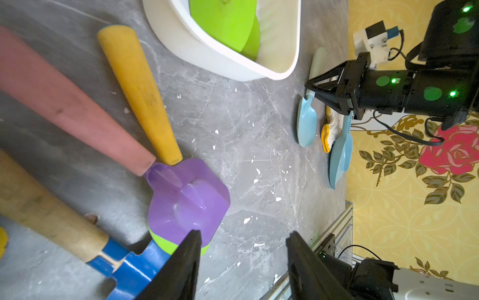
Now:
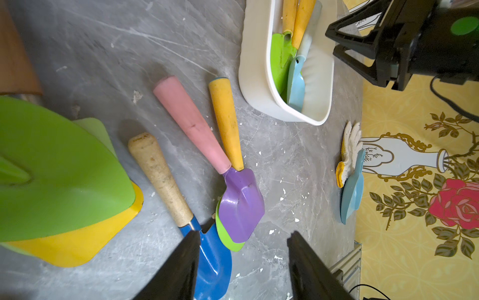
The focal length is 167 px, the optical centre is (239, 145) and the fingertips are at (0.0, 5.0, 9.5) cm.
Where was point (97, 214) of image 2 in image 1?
out of view
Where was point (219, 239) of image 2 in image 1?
[166, 253]
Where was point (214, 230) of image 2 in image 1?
[155, 245]
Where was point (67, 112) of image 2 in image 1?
out of view
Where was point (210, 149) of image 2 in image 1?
[107, 144]
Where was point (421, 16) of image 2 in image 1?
out of view
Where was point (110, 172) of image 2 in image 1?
out of view
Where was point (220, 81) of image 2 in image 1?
[111, 30]
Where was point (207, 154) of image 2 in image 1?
[106, 152]
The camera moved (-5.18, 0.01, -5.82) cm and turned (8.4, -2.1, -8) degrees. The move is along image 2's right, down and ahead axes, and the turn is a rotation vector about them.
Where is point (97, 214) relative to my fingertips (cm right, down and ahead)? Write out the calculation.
In image 1: out of view, so can't triangulate
Estimated depth ≈ 12.1 cm
Right of the camera ≈ -10.3 cm
Down from the camera ≈ 4.7 cm
Offset = (right, down, depth) − fingertips = (-10.3, 4.7, 12.1) − (0.0, 5.0, 9.5) = (-10.3, -0.3, 2.6) cm
Between the fingers? no
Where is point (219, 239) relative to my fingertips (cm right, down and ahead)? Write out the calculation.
In image 1: (166, 253)
Lens distortion: small
With the camera's turn undone = (166, 253) rotated by (-8.4, 2.1, 8) degrees = (148, 277)
Shift in x = 148 − 219 = -71 px
Pixels from centre = 148 − 239 = -91 px
Depth = (focal length × move right − pixels from centre × move ahead) / shift = (167 × (-5.18) − (-91) × (-5.82)) / (-71) = (-865.06 − 529.62) / (-71) = -1394.68 / (-71) = 19.6 cm
Right of the camera ≈ -2.4 cm
Down from the camera ≈ 10.3 cm
Offset = (right, down, depth) − fingertips = (-2.4, 10.3, 19.6) − (0.0, 5.0, 9.5) = (-2.4, 5.3, 10.1) cm
Between the fingers? no
